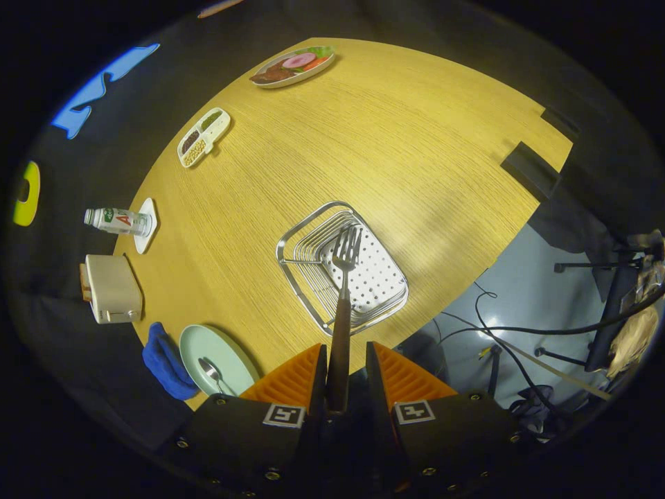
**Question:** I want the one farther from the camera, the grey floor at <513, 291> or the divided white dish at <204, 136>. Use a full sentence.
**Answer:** In this photo, of the grey floor at <513, 291> and the divided white dish at <204, 136>, the more distant one is the grey floor.

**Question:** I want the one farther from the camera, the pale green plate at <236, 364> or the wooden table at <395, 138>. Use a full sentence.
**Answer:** In this photo, of the pale green plate at <236, 364> and the wooden table at <395, 138>, the more distant one is the pale green plate.

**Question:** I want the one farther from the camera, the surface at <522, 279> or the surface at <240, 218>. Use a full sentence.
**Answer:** In this photo, of the surface at <522, 279> and the surface at <240, 218>, the more distant one is the surface at <522, 279>.

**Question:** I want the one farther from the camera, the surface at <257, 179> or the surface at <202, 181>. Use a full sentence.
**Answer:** In this photo, of the surface at <257, 179> and the surface at <202, 181>, the more distant one is the surface at <202, 181>.

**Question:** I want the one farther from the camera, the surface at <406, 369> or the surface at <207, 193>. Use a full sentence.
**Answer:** In this photo, of the surface at <406, 369> and the surface at <207, 193>, the more distant one is the surface at <207, 193>.

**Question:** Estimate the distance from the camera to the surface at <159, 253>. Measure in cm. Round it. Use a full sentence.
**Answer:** Seen from the camera, the surface at <159, 253> lies at a depth of 41 cm.

